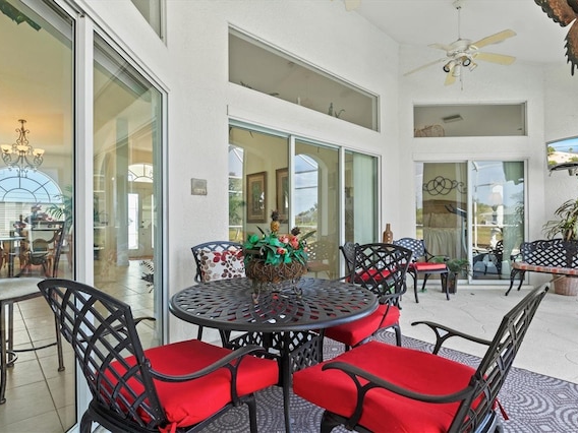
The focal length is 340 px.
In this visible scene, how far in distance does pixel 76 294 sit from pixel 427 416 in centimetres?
129

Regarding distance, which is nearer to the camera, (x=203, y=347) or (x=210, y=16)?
(x=203, y=347)

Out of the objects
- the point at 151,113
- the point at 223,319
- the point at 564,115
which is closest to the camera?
the point at 223,319

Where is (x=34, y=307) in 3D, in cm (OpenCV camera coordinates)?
(-165, 59, 218)

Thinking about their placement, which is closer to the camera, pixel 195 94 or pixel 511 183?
pixel 195 94

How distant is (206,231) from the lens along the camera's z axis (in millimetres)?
3364

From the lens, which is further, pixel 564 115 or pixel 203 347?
pixel 564 115

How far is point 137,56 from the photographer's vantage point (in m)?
2.29

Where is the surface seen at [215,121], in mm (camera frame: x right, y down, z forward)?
(-744, -957, 3434)

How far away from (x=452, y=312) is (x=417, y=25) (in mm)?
4319

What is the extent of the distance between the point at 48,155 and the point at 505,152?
6.45 meters

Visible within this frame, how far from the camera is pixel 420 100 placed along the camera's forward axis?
6042 mm

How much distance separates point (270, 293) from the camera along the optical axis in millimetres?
2004

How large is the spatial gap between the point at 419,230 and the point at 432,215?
1.16 ft

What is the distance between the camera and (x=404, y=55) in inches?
243

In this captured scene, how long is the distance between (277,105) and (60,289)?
11.0 feet

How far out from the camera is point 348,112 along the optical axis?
5.25 m

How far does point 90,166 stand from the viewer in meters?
1.82

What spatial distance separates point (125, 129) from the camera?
2421 mm

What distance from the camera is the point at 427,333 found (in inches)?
140

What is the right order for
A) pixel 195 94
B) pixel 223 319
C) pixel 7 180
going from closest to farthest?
pixel 223 319, pixel 7 180, pixel 195 94

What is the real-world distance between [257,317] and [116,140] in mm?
1579

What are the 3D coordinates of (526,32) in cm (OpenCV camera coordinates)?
(343, -267, 505)
